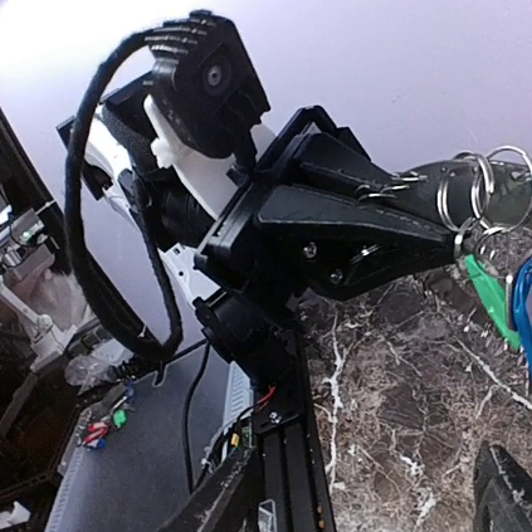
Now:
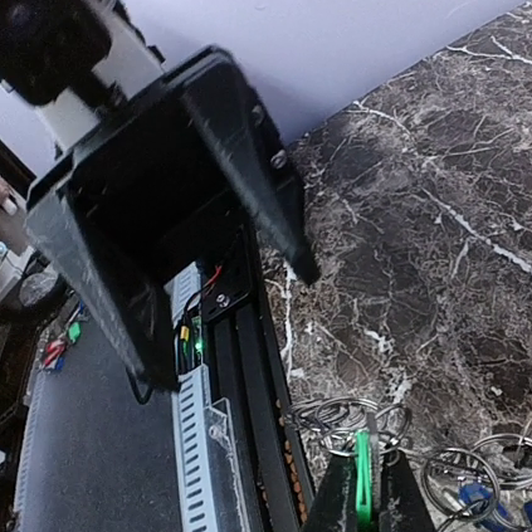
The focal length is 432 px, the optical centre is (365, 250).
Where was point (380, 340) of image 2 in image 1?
[412, 465]
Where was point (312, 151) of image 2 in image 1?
[361, 294]
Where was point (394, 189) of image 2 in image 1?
[433, 337]
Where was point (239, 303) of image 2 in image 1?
[289, 422]
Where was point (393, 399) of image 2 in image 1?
[419, 512]
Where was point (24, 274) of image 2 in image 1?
[66, 352]
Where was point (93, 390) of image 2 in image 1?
[137, 475]
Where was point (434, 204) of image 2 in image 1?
[466, 354]
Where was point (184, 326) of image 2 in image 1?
[235, 433]
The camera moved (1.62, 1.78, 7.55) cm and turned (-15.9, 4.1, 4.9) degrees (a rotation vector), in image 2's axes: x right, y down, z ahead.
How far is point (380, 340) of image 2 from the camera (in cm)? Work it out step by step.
In image 1: (412, 465)
Lens distortion: too large to triangulate
Estimated depth ≈ 31.4 cm
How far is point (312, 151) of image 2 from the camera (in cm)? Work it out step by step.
In image 1: (361, 294)
Lens distortion: small
With the camera's turn undone = (361, 294) rotated by (15.9, -4.1, -4.9) degrees = (328, 175)
Disparity in y = 175 − 151 = 24 px
Pixels from centre = 175 − 250 = -75 px
Depth = (focal length × move down − pixels from centre × move ahead) ÷ disparity = (432 × 1.78 − (-75) × 7.55) ÷ 24 = (768.96 − (-566.25)) ÷ 24 = 1335.21 ÷ 24 = 55.6 cm
